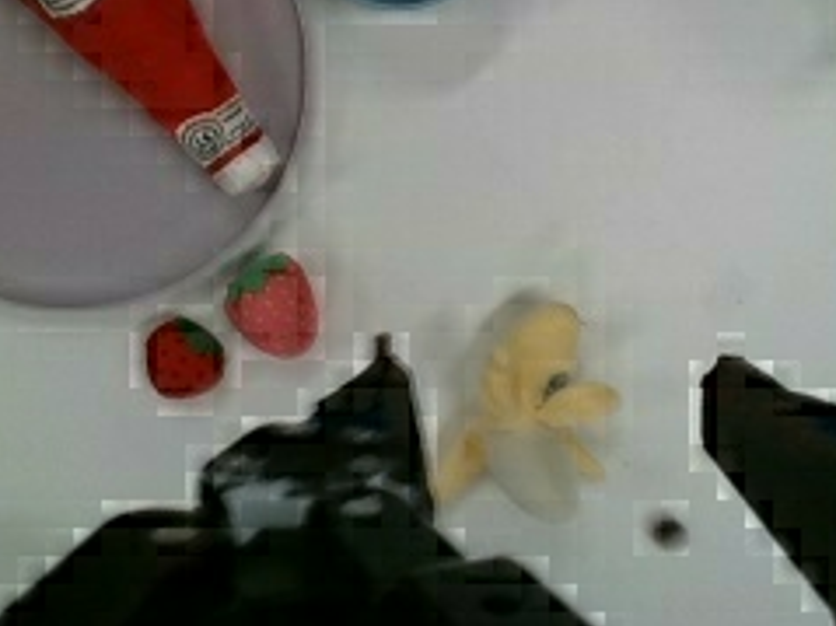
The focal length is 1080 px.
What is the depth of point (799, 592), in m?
0.579
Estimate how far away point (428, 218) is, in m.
0.577
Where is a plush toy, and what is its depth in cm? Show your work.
Position in the image: (526, 407)
Endpoints: (512, 499), (554, 297)
Apparent size = sqrt((554 - 512)**2 + (499 - 297)**2) = 206 px
Real size ~ 10.9 cm
Distance = focal length * real size / apparent size = 1080 * 10.9 / 206 = 57.1 cm
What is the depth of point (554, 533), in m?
0.576
